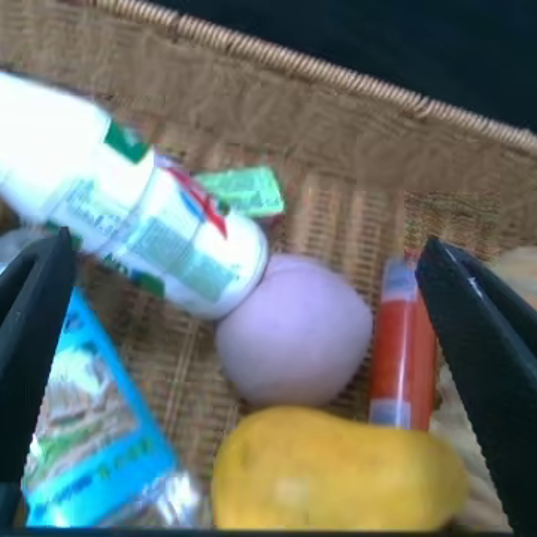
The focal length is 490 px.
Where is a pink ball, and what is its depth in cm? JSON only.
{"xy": [296, 328], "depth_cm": 18.9}
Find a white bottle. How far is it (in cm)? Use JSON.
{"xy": [94, 188], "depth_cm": 15.5}
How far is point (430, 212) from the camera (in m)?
0.30
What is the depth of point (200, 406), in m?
0.22
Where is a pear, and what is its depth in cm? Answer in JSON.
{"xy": [334, 470], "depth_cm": 15.7}
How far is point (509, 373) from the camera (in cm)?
8.8
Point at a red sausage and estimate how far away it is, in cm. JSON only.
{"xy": [402, 351], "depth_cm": 22.6}
